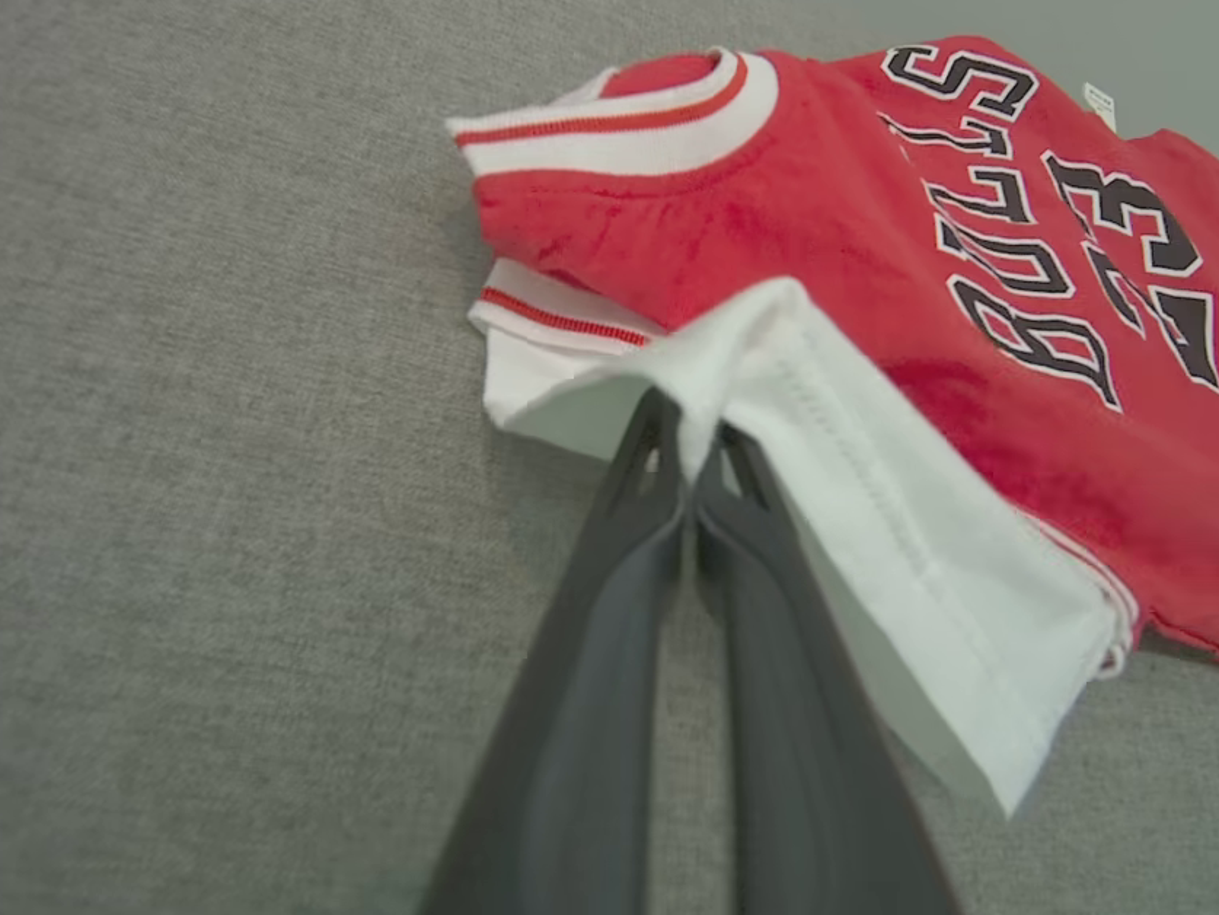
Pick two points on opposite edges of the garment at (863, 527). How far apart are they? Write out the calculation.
Real size ≈ 13.4 cm
Endpoints: (560, 284), (1075, 697)
Size in pixels = sqrt((1075 - 560)^2 + (697 - 284)^2) = 660 px
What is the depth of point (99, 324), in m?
0.13
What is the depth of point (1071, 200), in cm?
27.6
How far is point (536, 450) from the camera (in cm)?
14.8
